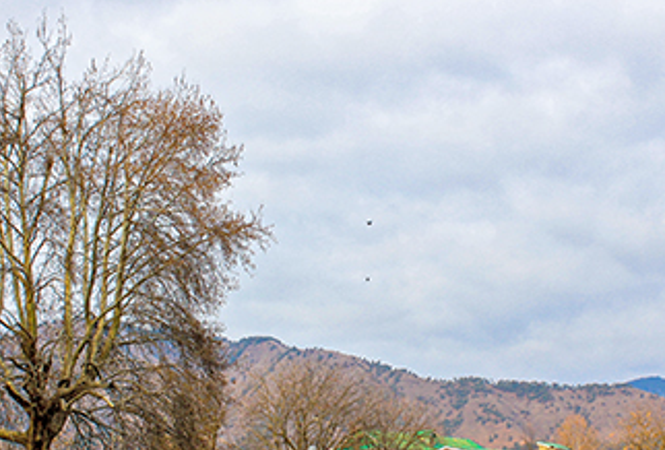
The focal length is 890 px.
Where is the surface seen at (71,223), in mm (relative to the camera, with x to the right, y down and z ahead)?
(-9786, 1, 34233)

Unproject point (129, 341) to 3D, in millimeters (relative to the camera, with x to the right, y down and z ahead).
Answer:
(-7384, 4272, 32697)

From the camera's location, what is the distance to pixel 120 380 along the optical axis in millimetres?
31765

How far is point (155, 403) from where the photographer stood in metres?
30.9

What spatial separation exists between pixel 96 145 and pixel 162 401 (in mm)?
10247

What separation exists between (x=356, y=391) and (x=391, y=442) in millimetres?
5149

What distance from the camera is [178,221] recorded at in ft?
107

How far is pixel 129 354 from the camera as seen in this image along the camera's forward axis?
33391 mm

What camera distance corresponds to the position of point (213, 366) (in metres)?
32.3

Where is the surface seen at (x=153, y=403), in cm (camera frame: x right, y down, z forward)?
(-618, 620, 3091)

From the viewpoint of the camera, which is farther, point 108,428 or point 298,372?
point 298,372

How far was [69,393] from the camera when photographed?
30.8 meters

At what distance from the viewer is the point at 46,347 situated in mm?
32265

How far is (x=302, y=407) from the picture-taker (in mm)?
68106

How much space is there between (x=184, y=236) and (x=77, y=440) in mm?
8633

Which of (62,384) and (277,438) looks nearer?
(62,384)

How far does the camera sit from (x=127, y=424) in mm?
31107

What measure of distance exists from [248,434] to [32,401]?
41.2m

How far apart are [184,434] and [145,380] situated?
2.45m

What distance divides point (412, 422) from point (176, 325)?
1897 inches

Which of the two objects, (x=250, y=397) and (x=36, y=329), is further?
(x=250, y=397)
